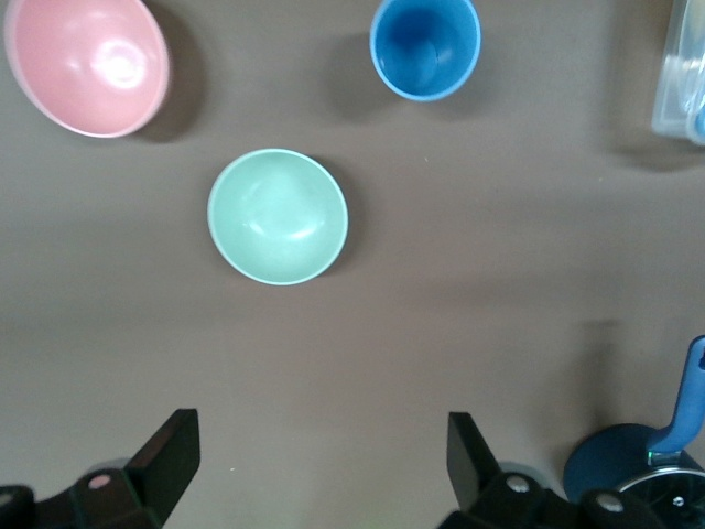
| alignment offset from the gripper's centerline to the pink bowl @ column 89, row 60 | Left by 9.6 inches, up by 9.0 inches |
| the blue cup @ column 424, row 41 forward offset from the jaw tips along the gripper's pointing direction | 10.5 inches |
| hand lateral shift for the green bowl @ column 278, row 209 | Left by 2.7 inches |
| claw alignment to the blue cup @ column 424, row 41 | Right by 3.1 inches, up by 9.6 inches |
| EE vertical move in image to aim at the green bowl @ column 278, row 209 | Up |
